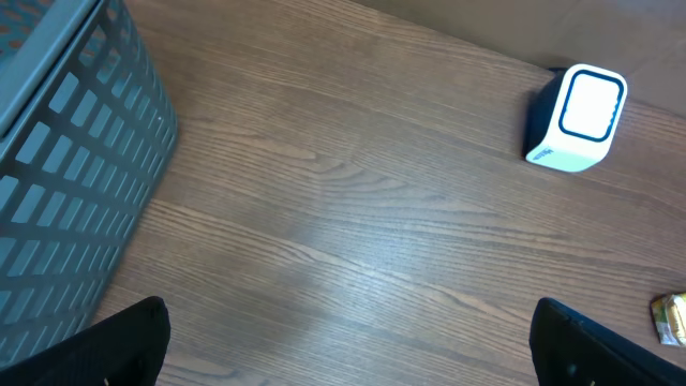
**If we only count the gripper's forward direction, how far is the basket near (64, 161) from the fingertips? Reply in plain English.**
Along where the gripper points, the separation between its tips and the basket near (64, 161) is 155 mm.

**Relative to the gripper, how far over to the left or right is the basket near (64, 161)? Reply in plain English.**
The sideways correction needed to align the end effector with the basket near (64, 161) is 195 mm left.

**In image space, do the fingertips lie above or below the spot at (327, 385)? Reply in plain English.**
The fingertips appear above the spot at (327, 385) in the shot.

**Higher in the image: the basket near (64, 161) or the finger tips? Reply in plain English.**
In the image, the basket near (64, 161) appears higher than the finger tips.

